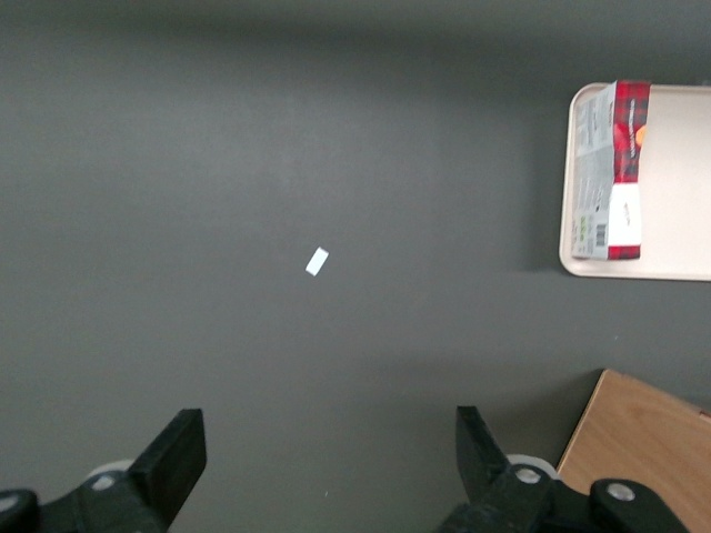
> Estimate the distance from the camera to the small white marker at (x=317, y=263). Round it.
62 cm.
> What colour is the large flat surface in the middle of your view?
It is dark grey.
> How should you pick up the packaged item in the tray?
Grip it gently across its narrow sides so the packaging isn't crushed.
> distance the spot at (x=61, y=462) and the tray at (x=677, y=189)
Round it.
99 cm.
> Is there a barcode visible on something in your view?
Yes, there is.
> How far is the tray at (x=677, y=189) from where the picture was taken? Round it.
61 cm.
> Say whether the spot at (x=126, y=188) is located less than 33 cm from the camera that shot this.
No.
